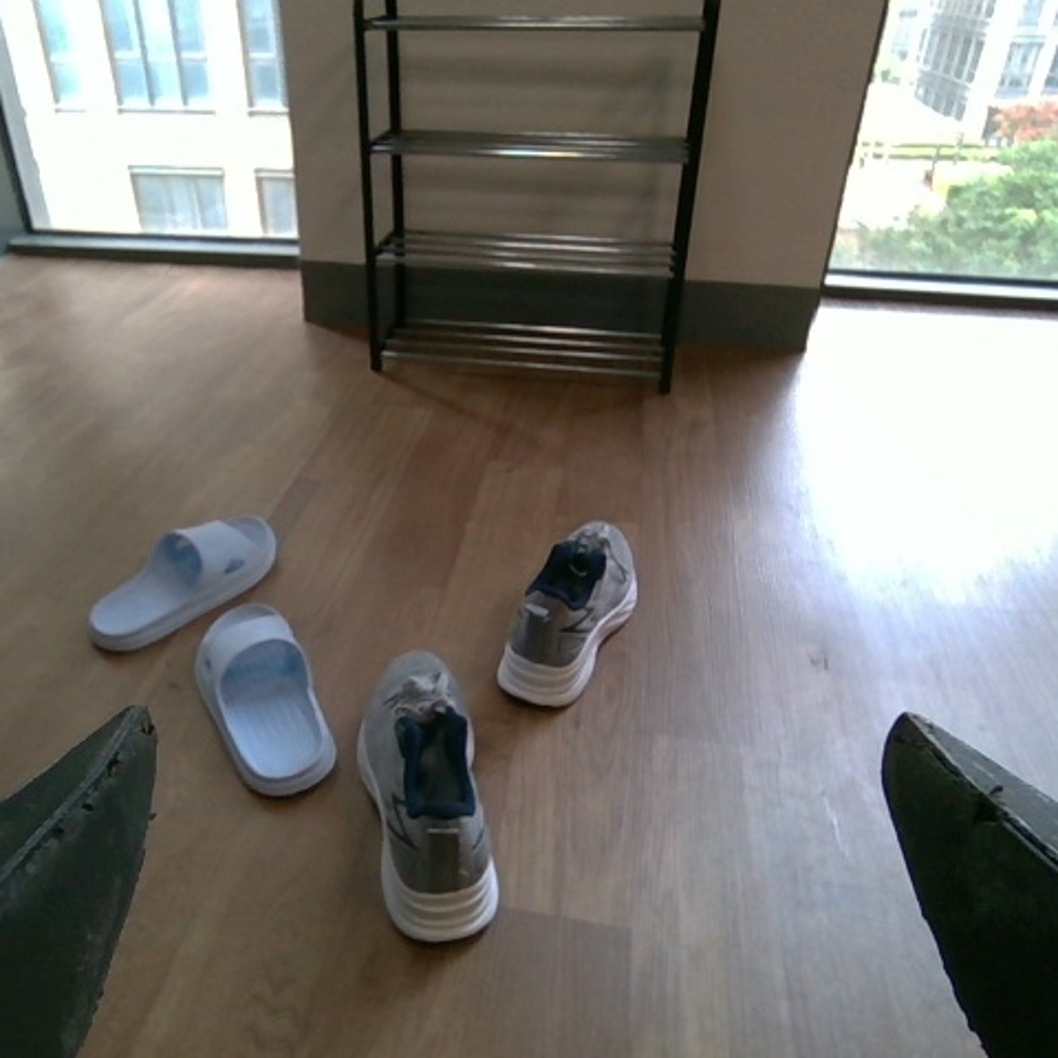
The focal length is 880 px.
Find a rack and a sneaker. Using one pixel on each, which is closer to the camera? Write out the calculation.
Rack: at (400, 252), depth ≈ 159.2 cm
Sneaker: at (415, 732), depth ≈ 62.2 cm
Compare the depths: 62.2 < 159.2
Closer to the camera: sneaker
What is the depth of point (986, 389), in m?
1.452
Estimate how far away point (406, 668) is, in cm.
75.7
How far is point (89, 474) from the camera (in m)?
1.228
